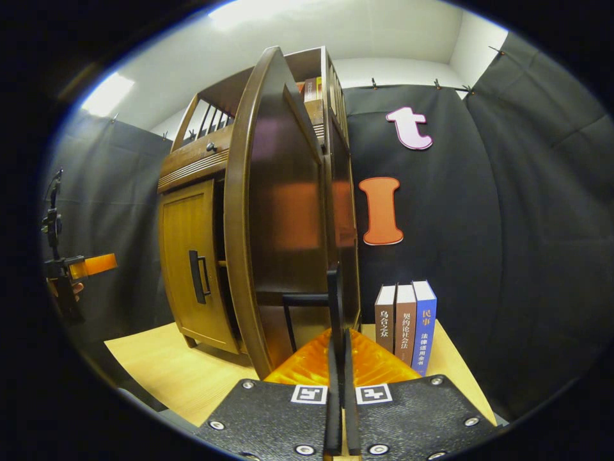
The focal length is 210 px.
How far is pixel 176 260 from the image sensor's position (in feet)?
1.666

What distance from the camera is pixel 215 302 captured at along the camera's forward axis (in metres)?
0.456

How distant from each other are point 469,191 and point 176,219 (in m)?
1.086

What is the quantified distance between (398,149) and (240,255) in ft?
2.987

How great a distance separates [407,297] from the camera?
36.7 cm

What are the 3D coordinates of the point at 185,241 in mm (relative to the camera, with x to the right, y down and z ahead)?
(-335, 30, 491)

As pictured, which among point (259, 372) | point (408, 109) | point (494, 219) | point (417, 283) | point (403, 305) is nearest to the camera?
point (259, 372)

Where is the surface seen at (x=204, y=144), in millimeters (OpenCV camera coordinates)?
(-298, -272, 477)

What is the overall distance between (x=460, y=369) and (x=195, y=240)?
77.3 centimetres

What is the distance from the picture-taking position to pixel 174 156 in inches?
20.62

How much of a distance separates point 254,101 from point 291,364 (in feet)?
0.542

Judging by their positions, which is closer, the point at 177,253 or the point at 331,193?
the point at 331,193

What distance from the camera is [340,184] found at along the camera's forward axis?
44.4 centimetres

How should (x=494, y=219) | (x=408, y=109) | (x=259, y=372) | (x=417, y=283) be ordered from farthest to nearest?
(x=408, y=109), (x=494, y=219), (x=417, y=283), (x=259, y=372)

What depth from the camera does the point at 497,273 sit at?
1.855 ft

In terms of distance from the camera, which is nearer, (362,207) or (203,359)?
(203,359)

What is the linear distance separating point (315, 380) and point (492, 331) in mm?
1056

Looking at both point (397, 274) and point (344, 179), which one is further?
point (397, 274)

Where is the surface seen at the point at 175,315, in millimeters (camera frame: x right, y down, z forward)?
(-467, 318, 539)

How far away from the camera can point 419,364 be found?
319 millimetres

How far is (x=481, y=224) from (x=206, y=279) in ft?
3.287

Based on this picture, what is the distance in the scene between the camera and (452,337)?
0.627 m

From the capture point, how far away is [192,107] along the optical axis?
0.627 metres
